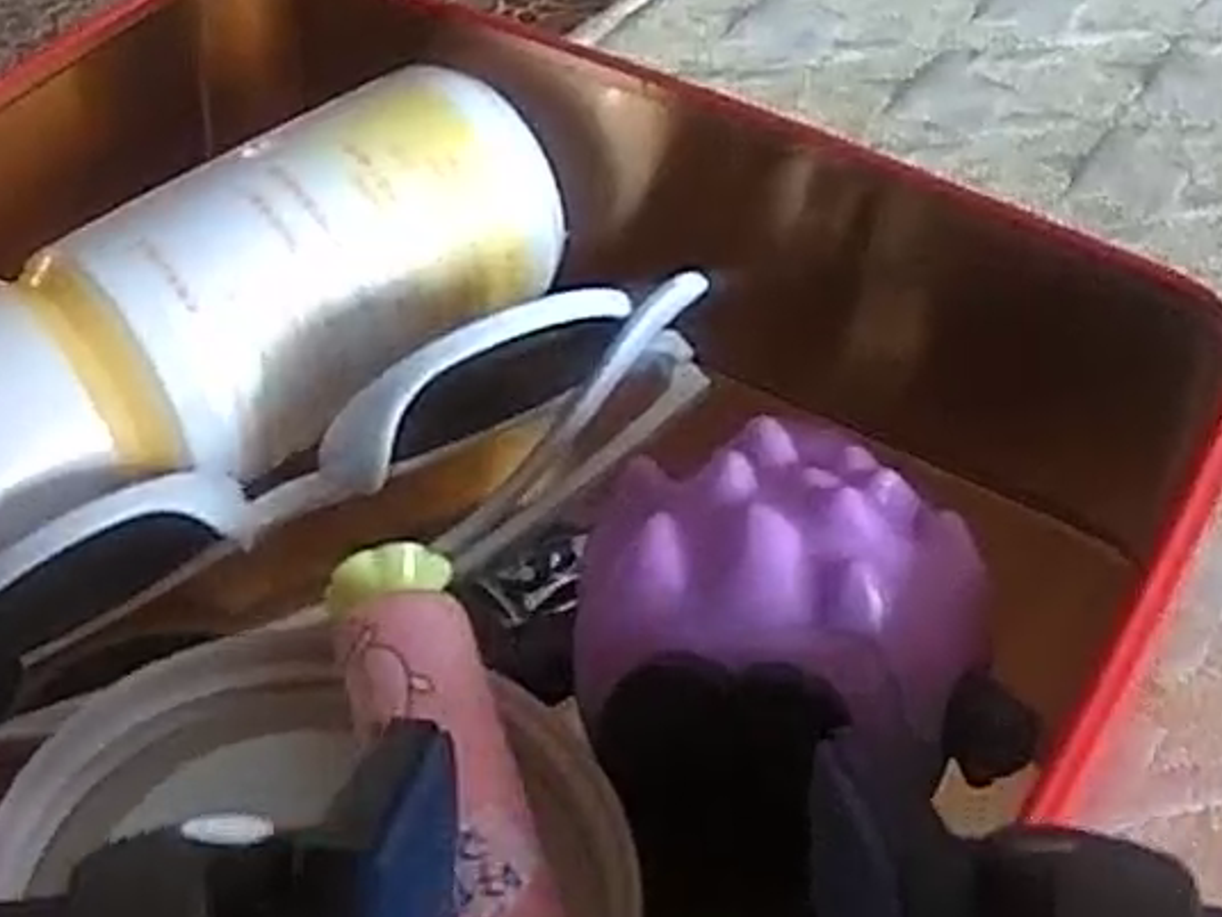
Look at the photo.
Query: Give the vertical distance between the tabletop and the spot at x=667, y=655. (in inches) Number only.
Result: 1.8
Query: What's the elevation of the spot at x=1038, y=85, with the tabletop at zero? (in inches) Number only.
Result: 0.0
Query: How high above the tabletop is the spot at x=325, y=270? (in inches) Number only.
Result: 1.9
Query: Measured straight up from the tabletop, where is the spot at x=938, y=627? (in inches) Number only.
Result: 2.0
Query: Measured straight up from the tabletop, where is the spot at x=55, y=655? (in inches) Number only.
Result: 1.3
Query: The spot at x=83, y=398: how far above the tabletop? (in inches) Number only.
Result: 2.0
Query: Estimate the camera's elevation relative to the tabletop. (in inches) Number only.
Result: 7.9
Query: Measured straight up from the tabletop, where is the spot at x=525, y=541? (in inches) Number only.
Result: 1.3
